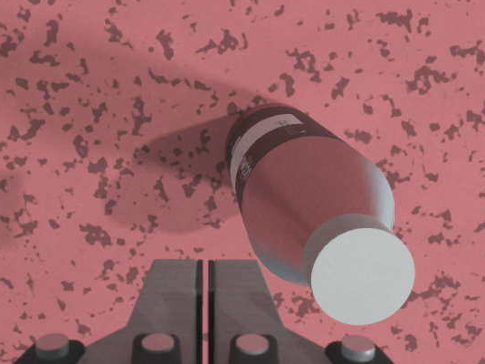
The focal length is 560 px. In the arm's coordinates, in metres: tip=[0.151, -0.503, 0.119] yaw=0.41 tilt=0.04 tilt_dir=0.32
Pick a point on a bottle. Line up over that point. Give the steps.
Bottle: pixel (318, 213)
Where the gripper would land: (192, 129)
Offset right in the image: about 0.038 m
Offset up in the image: about -0.001 m
Image right, in the arm's axes = (cos(yaw), sin(yaw)) = (cos(0.41), sin(0.41)) = (0.917, 0.399)
Image up, in the arm's axes = (-sin(yaw), cos(yaw)) = (-0.399, 0.917)
Move = offset right * image right + offset up * image up = 0.038 * (0.917, 0.399) + (-0.001) * (-0.399, 0.917) = (0.035, 0.014) m
New position = tip + move = (0.151, -0.503) + (0.035, 0.014) = (0.186, -0.489) m
Length of the move = sqrt(0.035^2 + 0.014^2) = 0.038 m
Lined up before moving (within 0.02 m)? 0.038 >= 0.02, so no
